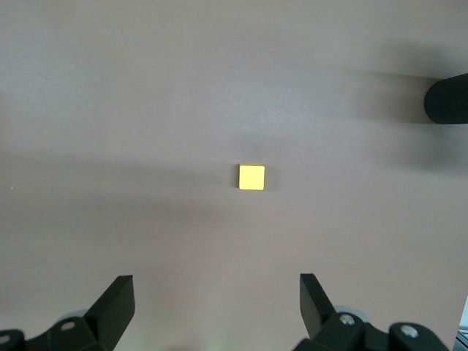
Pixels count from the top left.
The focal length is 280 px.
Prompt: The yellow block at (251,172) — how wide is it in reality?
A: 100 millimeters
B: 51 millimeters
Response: B

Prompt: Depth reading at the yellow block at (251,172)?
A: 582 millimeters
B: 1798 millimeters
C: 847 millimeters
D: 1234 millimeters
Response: A

